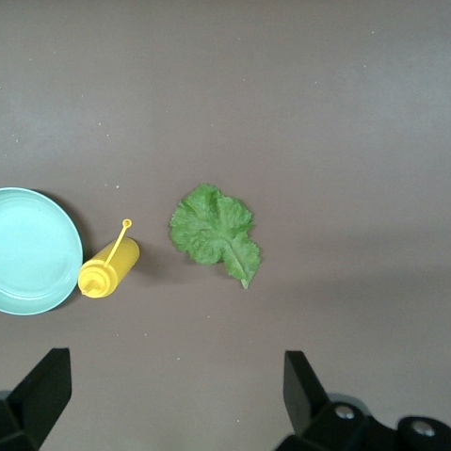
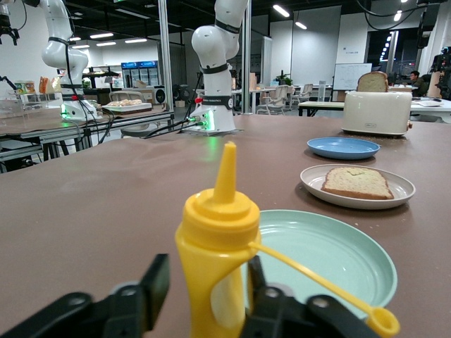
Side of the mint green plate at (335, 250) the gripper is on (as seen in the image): left
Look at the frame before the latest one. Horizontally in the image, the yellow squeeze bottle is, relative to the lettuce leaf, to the left.
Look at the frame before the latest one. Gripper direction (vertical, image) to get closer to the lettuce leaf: up.
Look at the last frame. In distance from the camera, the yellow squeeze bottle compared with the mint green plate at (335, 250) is closer.
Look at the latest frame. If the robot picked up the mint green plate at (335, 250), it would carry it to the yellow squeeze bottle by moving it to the left in the frame.
